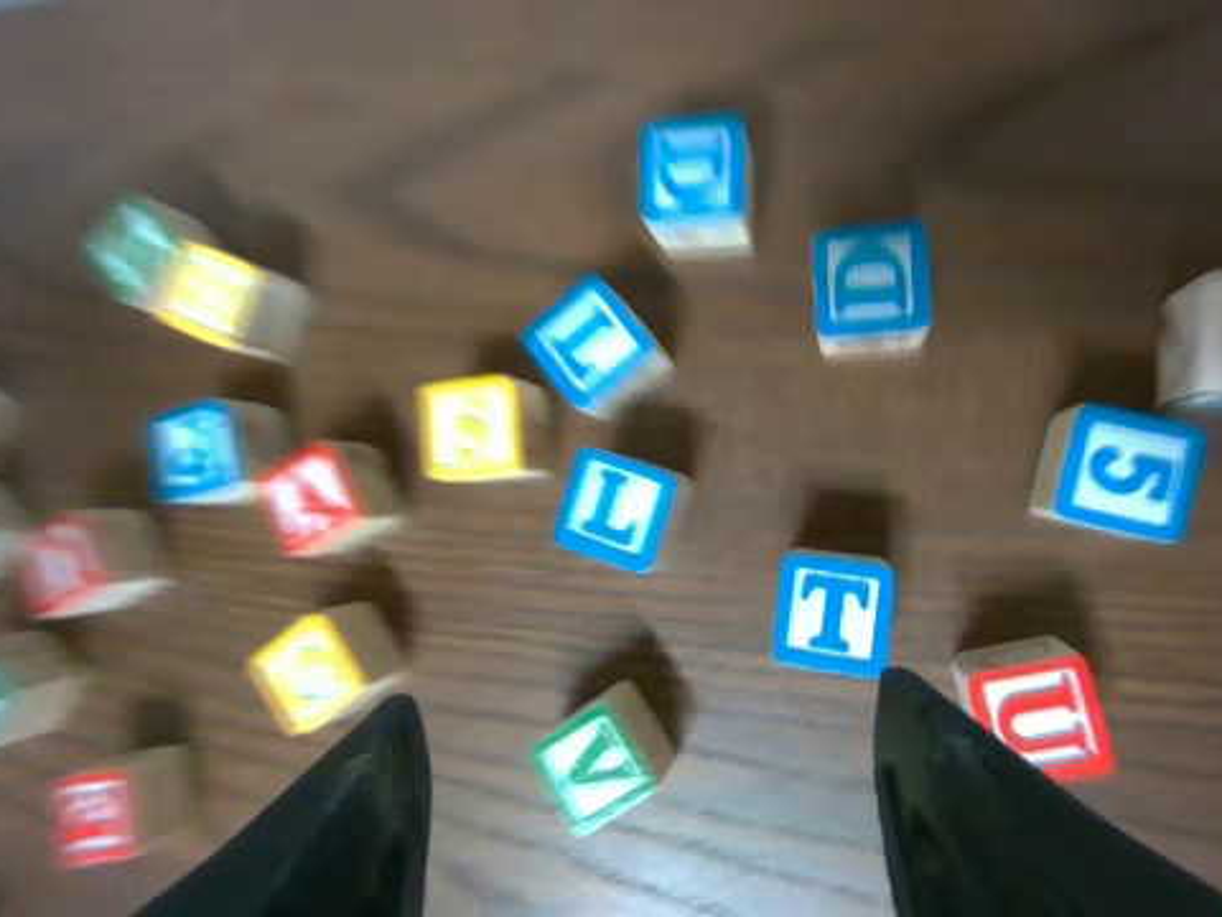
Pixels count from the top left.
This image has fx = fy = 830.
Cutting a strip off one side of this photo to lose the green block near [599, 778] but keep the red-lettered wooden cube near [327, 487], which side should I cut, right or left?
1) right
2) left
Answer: 1
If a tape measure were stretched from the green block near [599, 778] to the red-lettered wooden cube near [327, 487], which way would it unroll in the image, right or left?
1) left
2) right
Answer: 1
